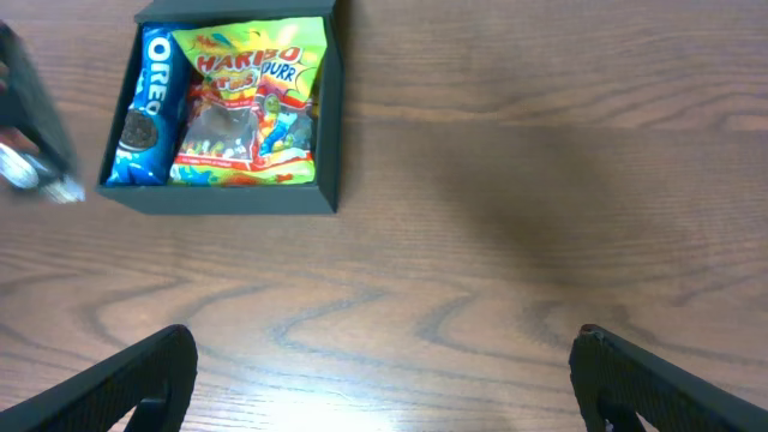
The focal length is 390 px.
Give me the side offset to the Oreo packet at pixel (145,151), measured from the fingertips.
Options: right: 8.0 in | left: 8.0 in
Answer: left: 8.0 in
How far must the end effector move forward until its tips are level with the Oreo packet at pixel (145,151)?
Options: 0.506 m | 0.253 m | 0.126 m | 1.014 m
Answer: 0.253 m
